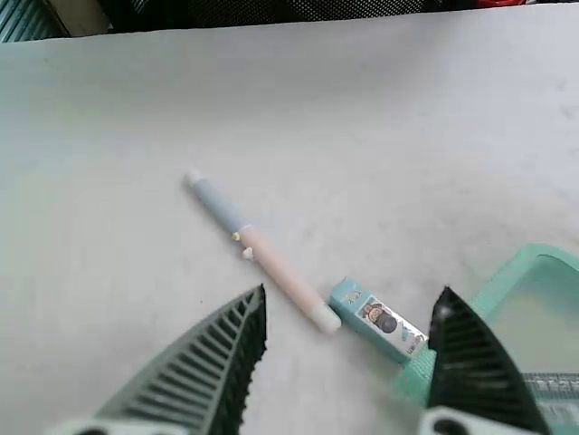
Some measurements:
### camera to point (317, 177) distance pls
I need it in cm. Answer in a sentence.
It's about 26.4 cm away.

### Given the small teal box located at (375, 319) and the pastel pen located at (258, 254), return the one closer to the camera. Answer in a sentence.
The nearer one is the small teal box.

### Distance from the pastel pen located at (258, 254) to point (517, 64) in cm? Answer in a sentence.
That's roughly 26.5 cm.

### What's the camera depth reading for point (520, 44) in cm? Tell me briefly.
Around 34.2 cm.

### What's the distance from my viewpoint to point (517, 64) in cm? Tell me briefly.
Depth: 32.8 cm.

